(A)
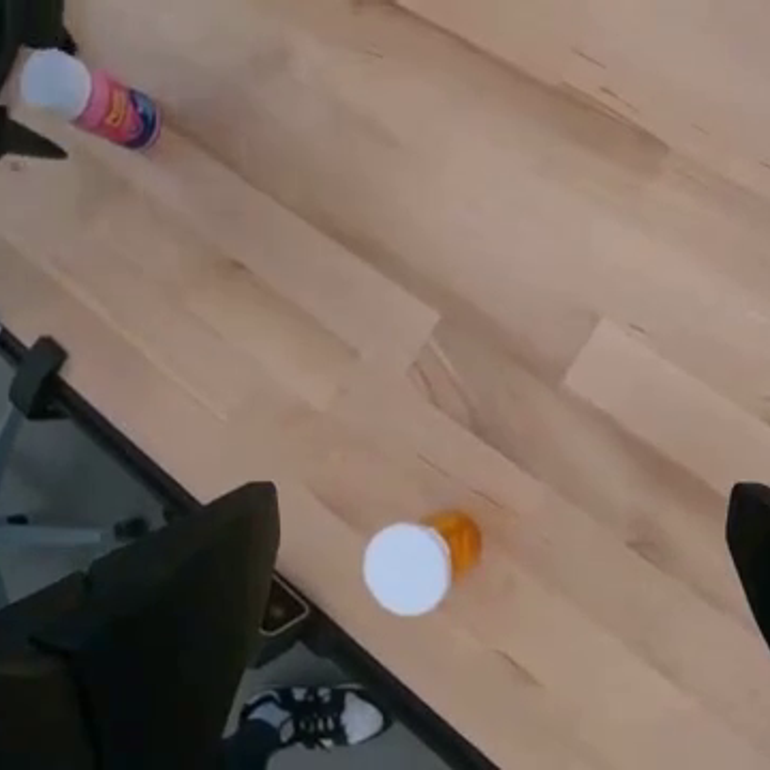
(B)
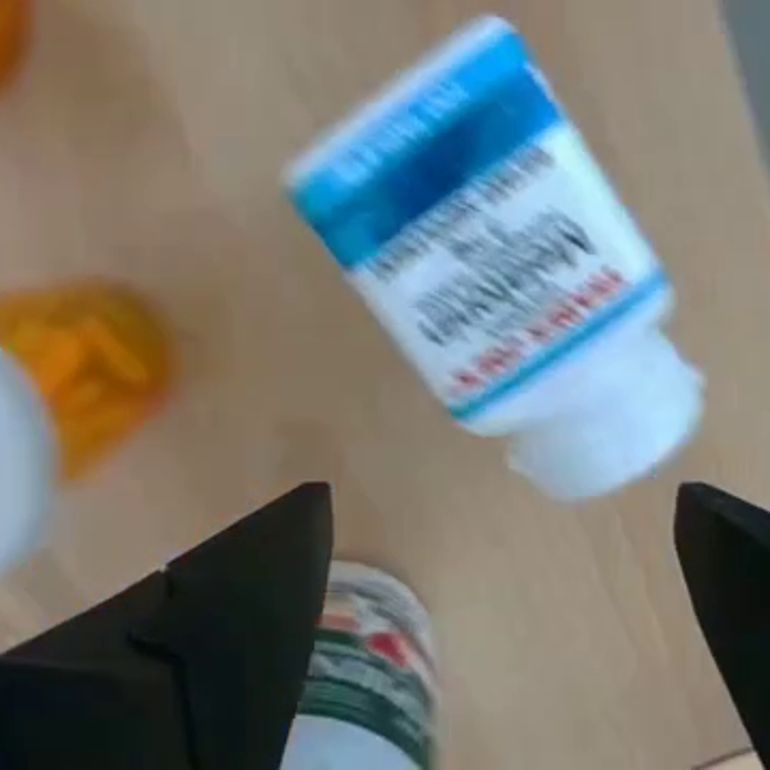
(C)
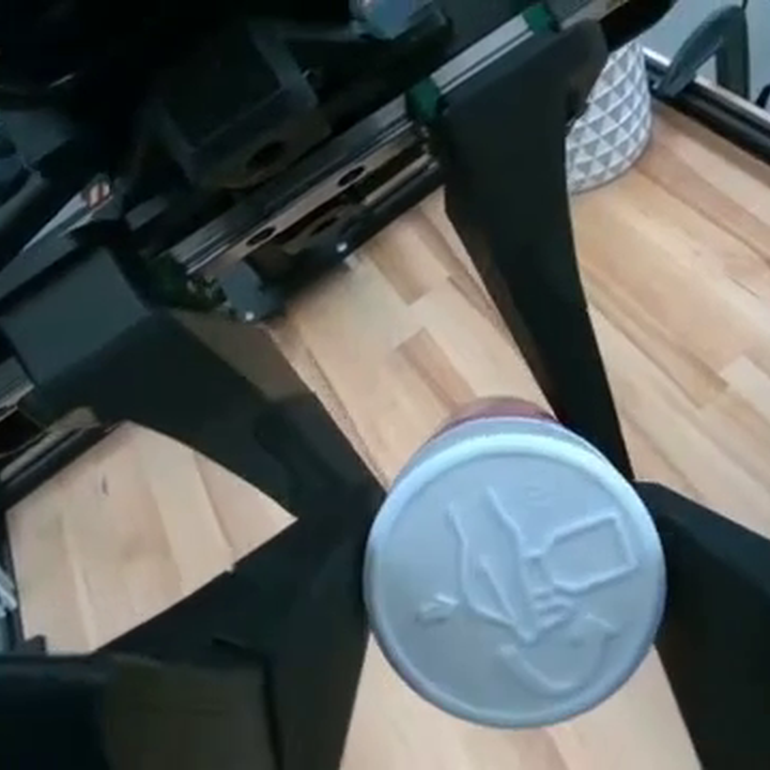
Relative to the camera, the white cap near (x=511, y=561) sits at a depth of 8.8 centimeters.
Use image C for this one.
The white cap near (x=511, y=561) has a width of 3.9 centimeters.
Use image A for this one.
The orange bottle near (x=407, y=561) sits 33.9 centimeters from the camera.
